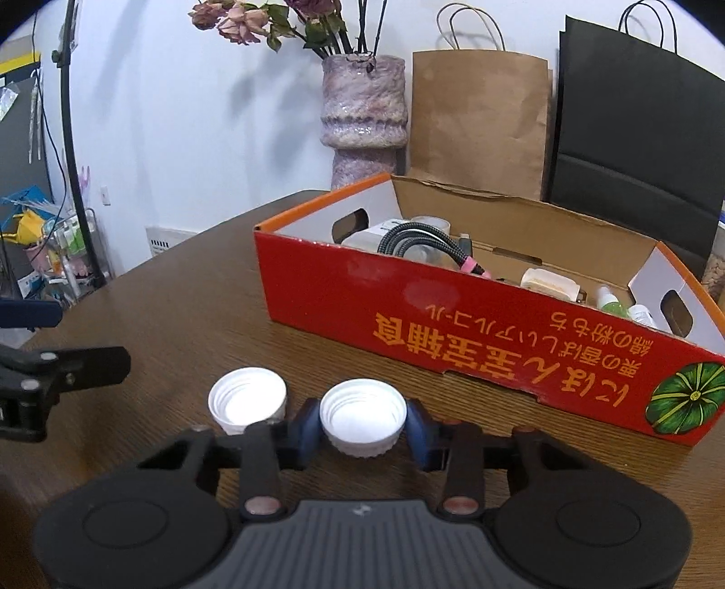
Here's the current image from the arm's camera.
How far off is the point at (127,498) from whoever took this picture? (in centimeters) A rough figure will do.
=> 5
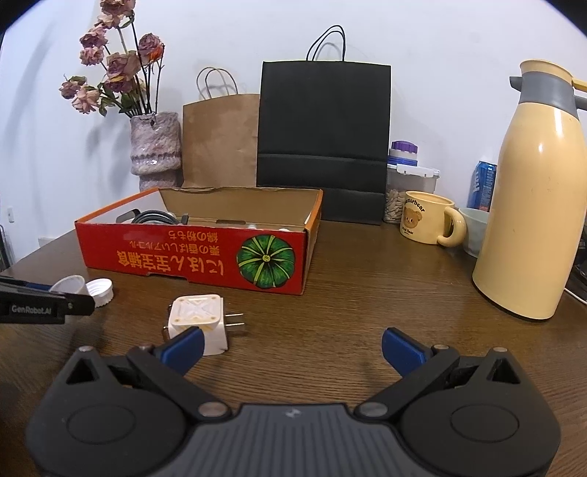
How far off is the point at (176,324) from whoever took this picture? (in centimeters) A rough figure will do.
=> 18
